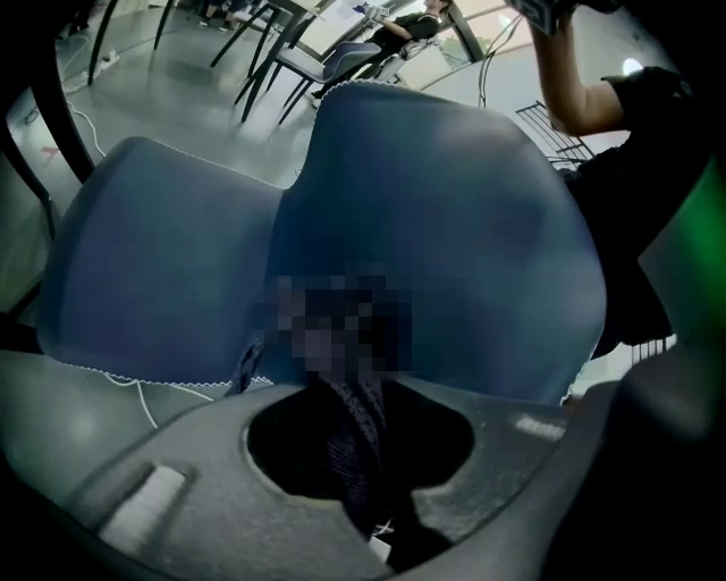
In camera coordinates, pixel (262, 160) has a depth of 79 centimeters.
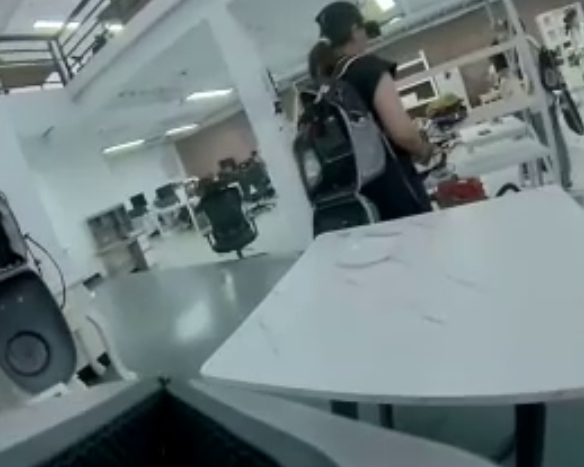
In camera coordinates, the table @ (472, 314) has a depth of 53 centimeters.
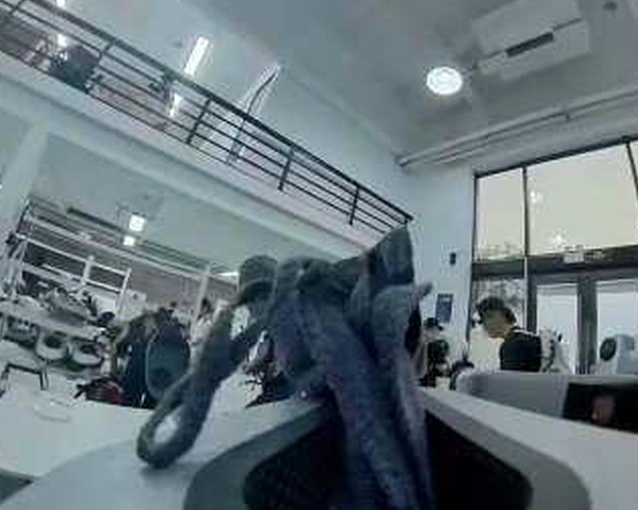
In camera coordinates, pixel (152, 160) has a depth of 302 centimeters.
